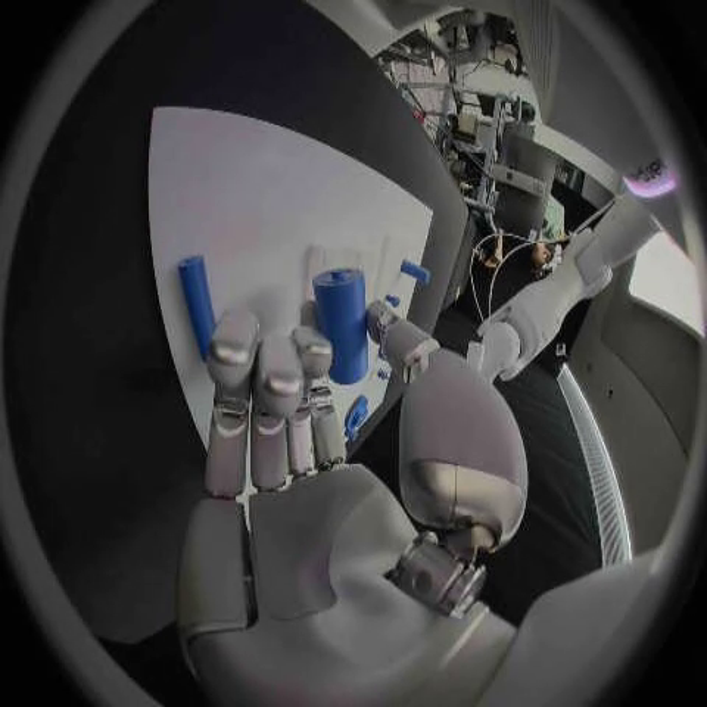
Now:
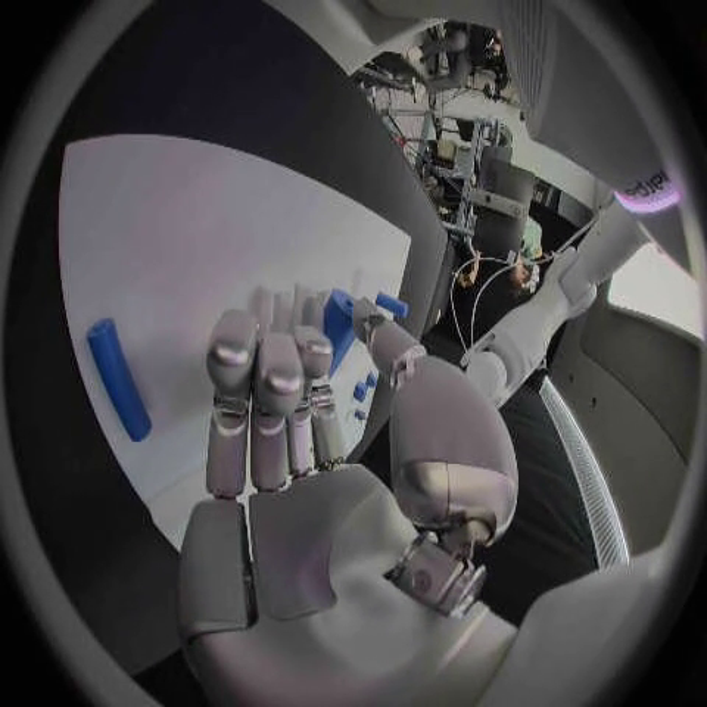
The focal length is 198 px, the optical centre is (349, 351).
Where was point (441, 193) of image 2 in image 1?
[462, 168]
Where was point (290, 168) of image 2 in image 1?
[332, 147]
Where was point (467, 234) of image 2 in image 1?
[488, 210]
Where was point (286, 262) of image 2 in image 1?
[328, 227]
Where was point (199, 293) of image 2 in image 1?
[260, 248]
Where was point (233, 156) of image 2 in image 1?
[288, 137]
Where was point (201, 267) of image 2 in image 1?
[262, 226]
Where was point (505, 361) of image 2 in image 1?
[520, 333]
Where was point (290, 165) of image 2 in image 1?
[332, 145]
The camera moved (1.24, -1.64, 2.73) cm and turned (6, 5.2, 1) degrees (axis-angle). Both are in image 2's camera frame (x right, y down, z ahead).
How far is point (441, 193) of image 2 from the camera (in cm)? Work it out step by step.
Same point in image 1: (462, 168)
Lens distortion: too large to triangulate
Depth ≈ 111.2 cm
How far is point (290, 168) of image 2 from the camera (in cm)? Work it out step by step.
Same point in image 1: (332, 147)
Lens distortion: too large to triangulate
Depth ≈ 10.9 cm
